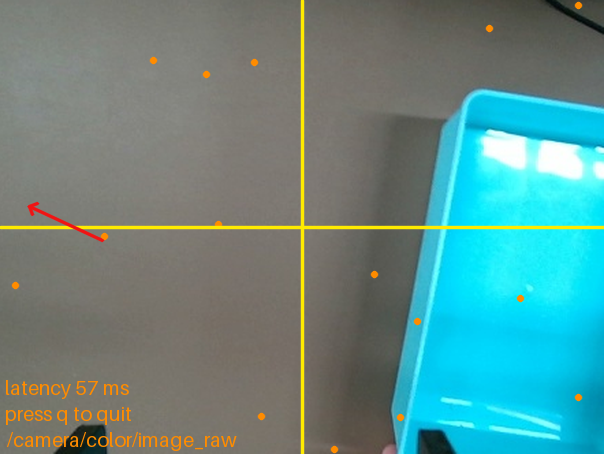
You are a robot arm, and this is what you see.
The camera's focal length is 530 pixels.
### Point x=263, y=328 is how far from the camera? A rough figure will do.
It's about 0.52 metres away.

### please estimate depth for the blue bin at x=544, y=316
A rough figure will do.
About 0.52 metres from the camera.

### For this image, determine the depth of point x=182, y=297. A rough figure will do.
I'd estimate 0.52 metres.

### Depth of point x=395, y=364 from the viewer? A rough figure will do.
0.53 metres or so.

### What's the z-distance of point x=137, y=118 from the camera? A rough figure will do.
Somewhere near 0.51 metres.

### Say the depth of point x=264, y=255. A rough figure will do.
Roughly 0.52 metres from the viewpoint.

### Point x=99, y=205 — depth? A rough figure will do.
Close to 0.52 metres.

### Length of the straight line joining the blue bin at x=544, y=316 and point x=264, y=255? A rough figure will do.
It comes to 0.29 metres.

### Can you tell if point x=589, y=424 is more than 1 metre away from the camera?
No.

